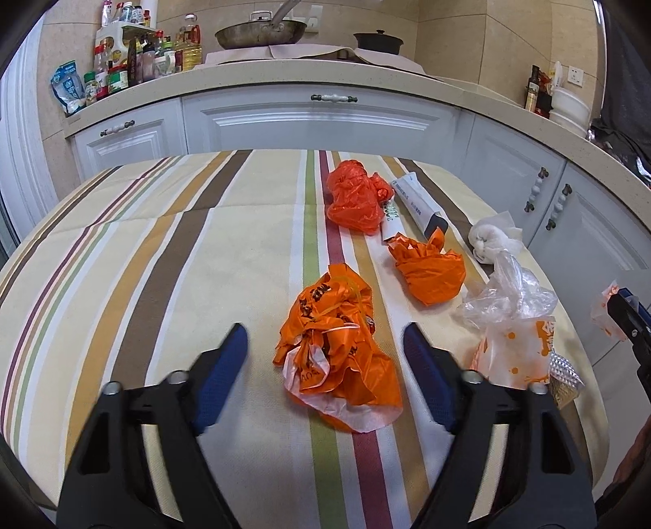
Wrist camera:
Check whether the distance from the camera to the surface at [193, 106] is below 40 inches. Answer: yes
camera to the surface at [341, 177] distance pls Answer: 8.9 inches
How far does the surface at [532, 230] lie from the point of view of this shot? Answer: 17.6 inches
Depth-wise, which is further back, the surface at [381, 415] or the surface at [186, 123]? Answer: the surface at [186, 123]
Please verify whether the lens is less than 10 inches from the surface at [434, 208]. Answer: yes
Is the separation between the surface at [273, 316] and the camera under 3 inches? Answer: no
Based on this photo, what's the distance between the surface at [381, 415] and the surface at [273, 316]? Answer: 3.4 inches
